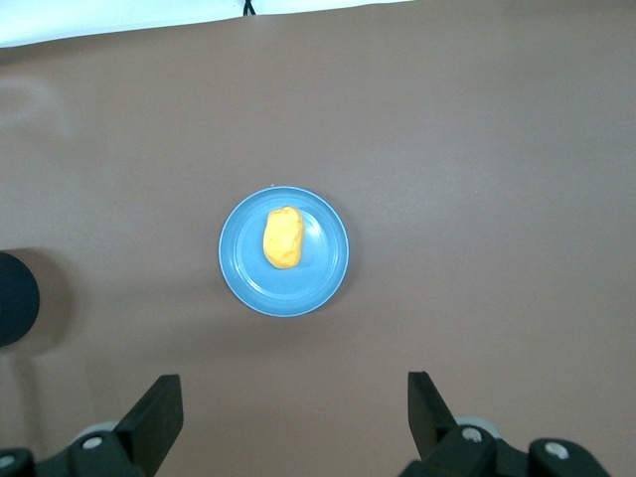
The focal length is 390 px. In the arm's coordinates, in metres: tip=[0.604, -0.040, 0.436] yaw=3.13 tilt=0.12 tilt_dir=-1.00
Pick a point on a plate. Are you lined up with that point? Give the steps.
Plate: pixel (292, 292)
Going straight down, the gripper lands at: (329, 275)
Gap right in the image ≈ -0.059 m
Gap up in the image ≈ -0.027 m
Image right, in the arm's axes = (cos(yaw), sin(yaw)) = (cos(3.13), sin(3.13)) = (-1.000, 0.012)
Image up, in the arm's axes = (-sin(yaw), cos(yaw)) = (-0.012, -1.000)
Move = gap right · image right + gap up · image up = -0.059 · (-1.000, 0.012) + (-0.027) · (-0.012, -1.000) = (0.059, 0.026) m
Target = tip + move = (0.604, -0.040) + (0.059, 0.026) = (0.663, -0.014) m
Distance to move = √(0.059² + 0.026²) = 0.064 m
Lined up (within 0.02 m)? 0.064 ≥ 0.02, so no
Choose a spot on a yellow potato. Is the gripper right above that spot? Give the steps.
Yellow potato: pixel (283, 236)
Going straight down, the gripper lands at: (329, 275)
Gap right in the image ≈ -0.064 m
Gap up in the image ≈ 0.061 m
Image right, in the arm's axes = (cos(yaw), sin(yaw)) = (cos(3.13), sin(3.13)) = (-1.000, 0.012)
Image up, in the arm's axes = (-sin(yaw), cos(yaw)) = (-0.012, -1.000)
Move = gap right · image right + gap up · image up = -0.064 · (-1.000, 0.012) + 0.061 · (-0.012, -1.000) = (0.063, -0.062) m
Target = tip + move = (0.604, -0.040) + (0.063, -0.062) = (0.667, -0.102) m
Distance to move = √(0.063² + (-0.062)²) = 0.088 m
Lined up (within 0.02 m)? 0.088 ≥ 0.02, so no
